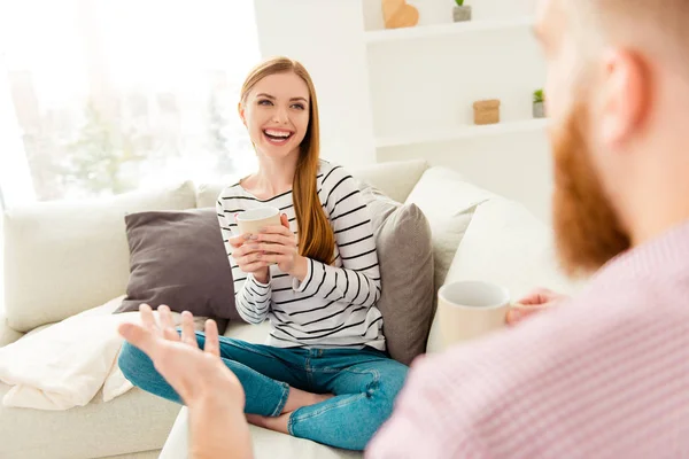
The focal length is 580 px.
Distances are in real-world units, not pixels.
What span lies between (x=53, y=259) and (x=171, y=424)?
1.00m

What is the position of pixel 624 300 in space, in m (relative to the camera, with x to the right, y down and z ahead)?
(0.19, 0.05, 0.39)

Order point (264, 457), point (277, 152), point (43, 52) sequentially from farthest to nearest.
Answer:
point (43, 52) → point (277, 152) → point (264, 457)

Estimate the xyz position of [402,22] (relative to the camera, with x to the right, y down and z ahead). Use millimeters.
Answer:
(275, -981, 2730)

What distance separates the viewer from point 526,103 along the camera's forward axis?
2990 millimetres

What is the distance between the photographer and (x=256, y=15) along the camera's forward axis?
8.92 ft

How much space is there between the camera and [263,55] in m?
2.79

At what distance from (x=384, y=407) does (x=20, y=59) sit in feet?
8.56

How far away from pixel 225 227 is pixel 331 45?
1360 millimetres

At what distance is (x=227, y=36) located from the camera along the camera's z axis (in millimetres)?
2906

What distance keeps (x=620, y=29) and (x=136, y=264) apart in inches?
84.6

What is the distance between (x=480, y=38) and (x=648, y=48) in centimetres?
263

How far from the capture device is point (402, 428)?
0.37 m

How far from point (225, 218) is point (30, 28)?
6.08 ft

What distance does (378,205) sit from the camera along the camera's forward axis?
181 cm

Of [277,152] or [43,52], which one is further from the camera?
[43,52]

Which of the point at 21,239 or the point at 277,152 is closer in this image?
the point at 277,152

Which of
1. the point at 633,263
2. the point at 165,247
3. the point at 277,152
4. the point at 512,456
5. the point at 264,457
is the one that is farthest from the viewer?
the point at 165,247

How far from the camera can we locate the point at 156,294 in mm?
2178

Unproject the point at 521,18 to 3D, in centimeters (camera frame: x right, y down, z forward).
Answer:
(84, -99, 271)

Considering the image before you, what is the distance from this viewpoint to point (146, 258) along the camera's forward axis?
2.27 m

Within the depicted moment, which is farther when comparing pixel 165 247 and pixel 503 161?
pixel 503 161

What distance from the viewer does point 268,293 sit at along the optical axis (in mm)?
1560
